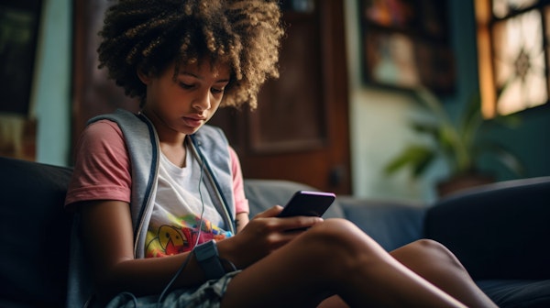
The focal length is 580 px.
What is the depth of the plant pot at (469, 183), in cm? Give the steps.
Edges: (437, 191), (492, 176)
True size ~ 38.0 cm
Apparent size = sqrt((492 - 437)**2 + (191 - 176)**2) = 57 px
Distance from the camera = focal length * true size / apparent size = 580 * 38.0 / 57 = 386.7 cm
